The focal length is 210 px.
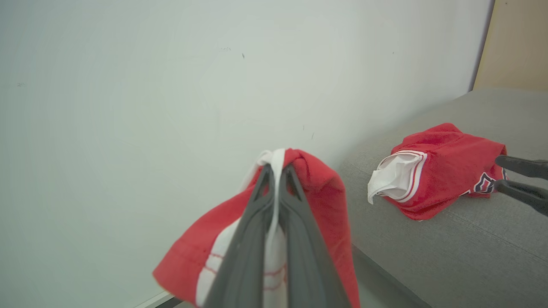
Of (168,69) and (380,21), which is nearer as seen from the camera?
(168,69)

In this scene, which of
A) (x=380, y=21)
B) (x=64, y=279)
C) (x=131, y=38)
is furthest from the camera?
(x=380, y=21)

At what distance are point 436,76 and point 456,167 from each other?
0.806m

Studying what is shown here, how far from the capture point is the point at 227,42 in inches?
16.02

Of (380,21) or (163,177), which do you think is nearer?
(163,177)

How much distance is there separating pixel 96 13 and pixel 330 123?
1.901 feet

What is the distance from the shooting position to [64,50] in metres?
0.286

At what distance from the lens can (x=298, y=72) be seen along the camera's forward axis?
522mm

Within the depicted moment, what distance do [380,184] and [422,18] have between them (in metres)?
0.714

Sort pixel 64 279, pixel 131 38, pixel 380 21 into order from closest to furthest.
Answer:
pixel 131 38 < pixel 64 279 < pixel 380 21

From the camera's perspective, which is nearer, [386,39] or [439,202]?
[439,202]

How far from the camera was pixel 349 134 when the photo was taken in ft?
2.348

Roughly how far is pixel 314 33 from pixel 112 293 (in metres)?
0.791

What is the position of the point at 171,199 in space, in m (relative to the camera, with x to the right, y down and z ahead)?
(-0.235, 0.084, 0.457)

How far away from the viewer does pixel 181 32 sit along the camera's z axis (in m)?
0.360

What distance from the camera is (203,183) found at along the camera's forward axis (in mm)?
487

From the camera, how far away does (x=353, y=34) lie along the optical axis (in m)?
0.570

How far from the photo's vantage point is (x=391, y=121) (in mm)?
834

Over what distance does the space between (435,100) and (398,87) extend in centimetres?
37.8

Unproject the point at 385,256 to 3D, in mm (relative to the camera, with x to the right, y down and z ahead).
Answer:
(248, 211, 457)

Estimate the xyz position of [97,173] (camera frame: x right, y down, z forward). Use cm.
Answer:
(-32.7, 1.9, 36.5)

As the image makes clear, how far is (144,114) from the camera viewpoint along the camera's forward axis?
375mm

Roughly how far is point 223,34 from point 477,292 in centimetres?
64.7
